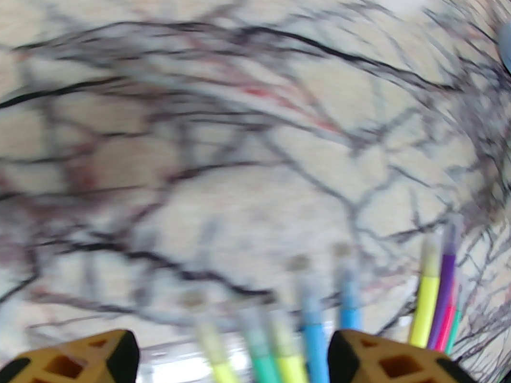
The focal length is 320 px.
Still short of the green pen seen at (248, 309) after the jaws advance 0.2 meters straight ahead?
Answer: nope
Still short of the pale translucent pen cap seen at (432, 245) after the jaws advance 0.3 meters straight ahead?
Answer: nope
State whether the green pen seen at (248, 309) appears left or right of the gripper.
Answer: right
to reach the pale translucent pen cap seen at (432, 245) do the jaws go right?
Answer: yep
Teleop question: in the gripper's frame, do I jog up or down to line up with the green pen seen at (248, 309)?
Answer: down
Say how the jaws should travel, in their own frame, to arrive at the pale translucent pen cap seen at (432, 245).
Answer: right 0.176 meters, down 0.062 meters and forward 0.111 meters
